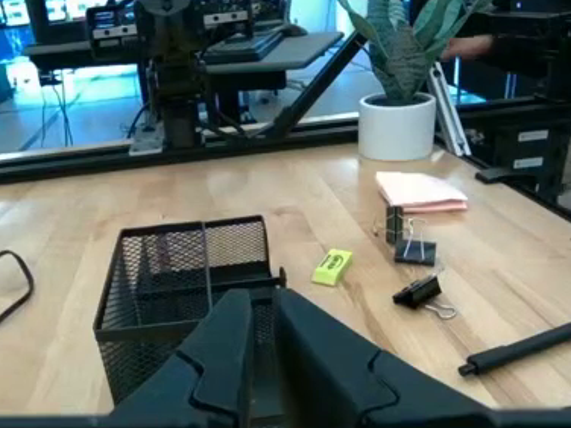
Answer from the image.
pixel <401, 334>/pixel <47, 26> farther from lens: pixel <47, 26>
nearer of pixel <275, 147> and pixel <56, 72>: pixel <275, 147>
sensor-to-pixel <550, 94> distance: 0.819m
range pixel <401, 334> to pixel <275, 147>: 0.438m
